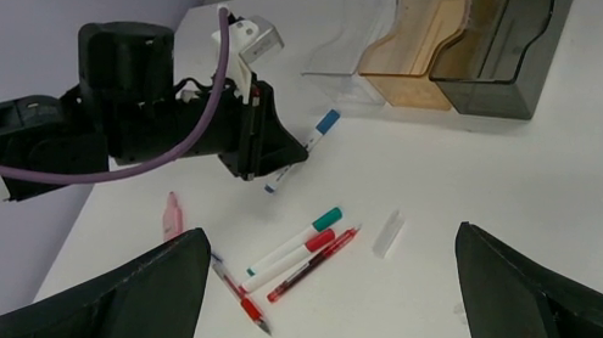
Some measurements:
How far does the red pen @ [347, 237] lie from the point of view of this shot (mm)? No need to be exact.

approximately 466 mm

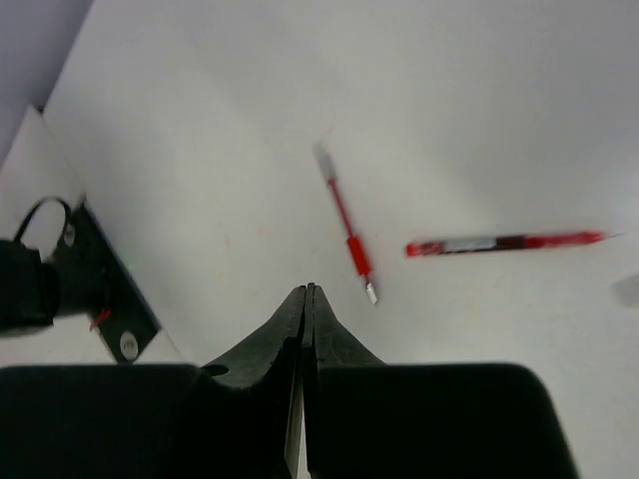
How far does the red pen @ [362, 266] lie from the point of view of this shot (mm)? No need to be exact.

approximately 292 mm

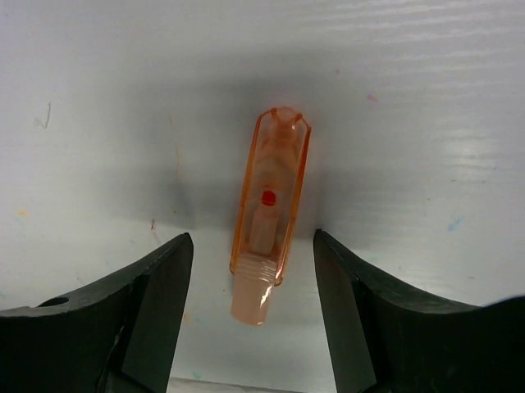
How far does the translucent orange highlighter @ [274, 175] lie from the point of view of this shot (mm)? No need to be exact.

approximately 132 mm

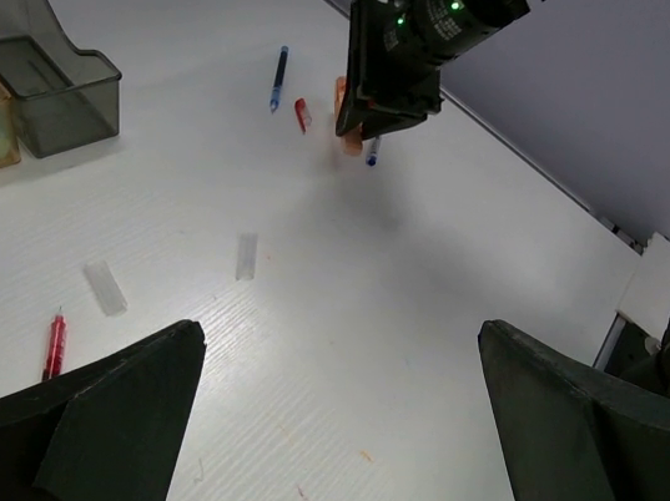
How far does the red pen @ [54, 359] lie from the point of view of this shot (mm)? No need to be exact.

approximately 309 mm

